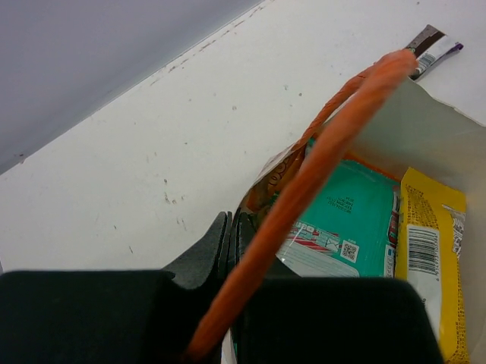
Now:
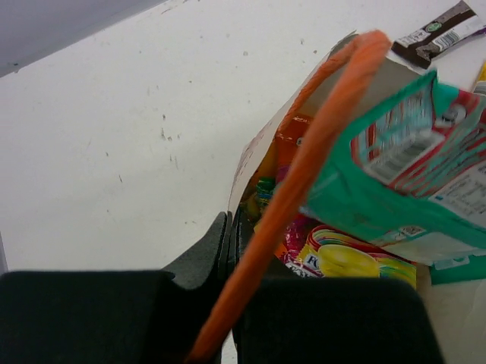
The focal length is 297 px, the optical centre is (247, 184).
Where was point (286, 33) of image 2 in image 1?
[270, 82]
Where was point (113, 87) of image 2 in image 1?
[113, 161]
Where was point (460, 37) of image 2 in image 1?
[436, 57]
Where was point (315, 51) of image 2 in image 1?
[300, 94]
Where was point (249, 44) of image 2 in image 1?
[236, 98]
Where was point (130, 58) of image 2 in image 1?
[126, 131]
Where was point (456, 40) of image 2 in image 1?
[432, 61]
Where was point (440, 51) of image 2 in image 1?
[420, 73]
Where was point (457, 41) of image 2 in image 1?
[434, 61]
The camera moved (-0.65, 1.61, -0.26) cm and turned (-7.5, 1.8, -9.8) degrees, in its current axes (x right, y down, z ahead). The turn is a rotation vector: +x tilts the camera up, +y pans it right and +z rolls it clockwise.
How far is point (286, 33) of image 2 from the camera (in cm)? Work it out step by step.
Same point in image 1: (270, 82)
Lens distortion: small
Corrected for the turn = (270, 82) rotated by (7.5, -1.8, 9.8) degrees = (283, 42)
Disparity in y = 42 - 33 = 9 px, too small to triangulate
Estimated depth ~ 46.7 cm
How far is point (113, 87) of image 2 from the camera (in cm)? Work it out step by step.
Same point in image 1: (113, 161)
Lens distortion: small
Corrected for the turn = (113, 161) rotated by (7.5, -1.8, 9.8) degrees = (108, 96)
Disparity in y = 96 - 87 = 9 px, too small to triangulate
Estimated depth ~ 48.6 cm
